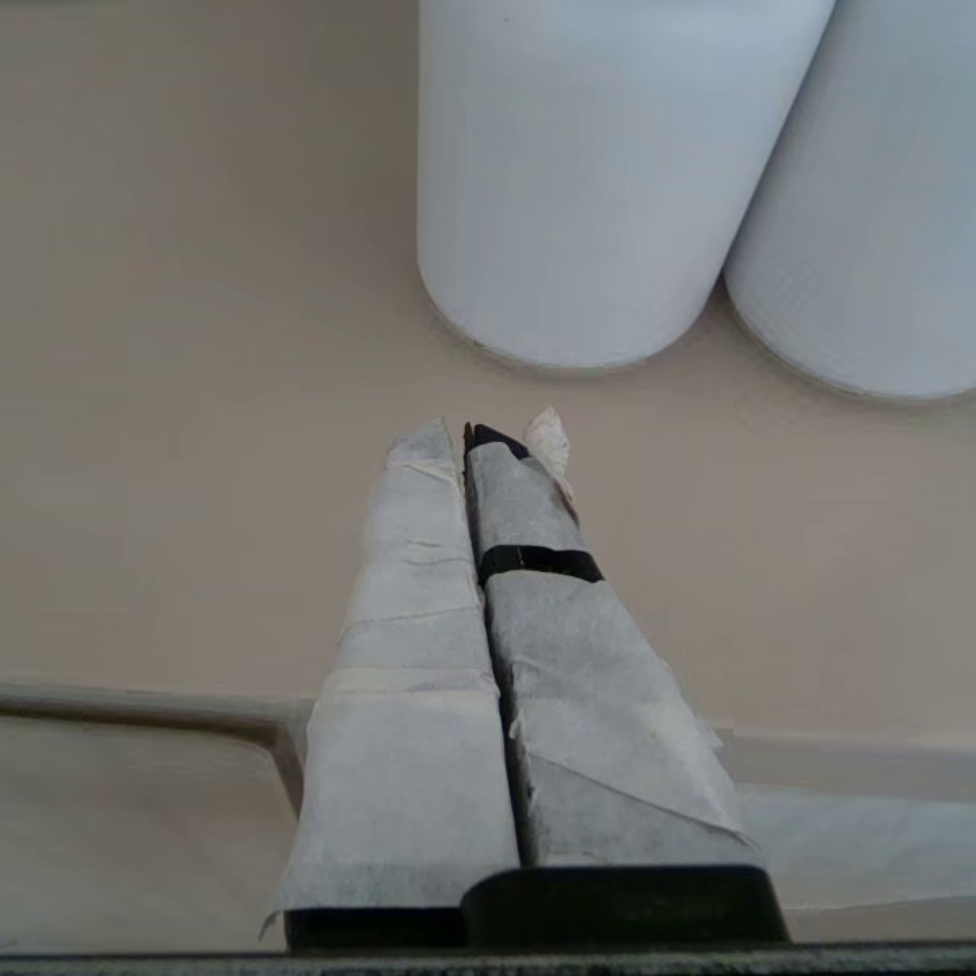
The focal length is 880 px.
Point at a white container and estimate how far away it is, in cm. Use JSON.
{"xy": [606, 106], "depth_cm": 19.4}
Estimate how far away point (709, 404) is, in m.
0.277
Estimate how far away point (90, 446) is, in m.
0.262
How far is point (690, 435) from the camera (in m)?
0.269
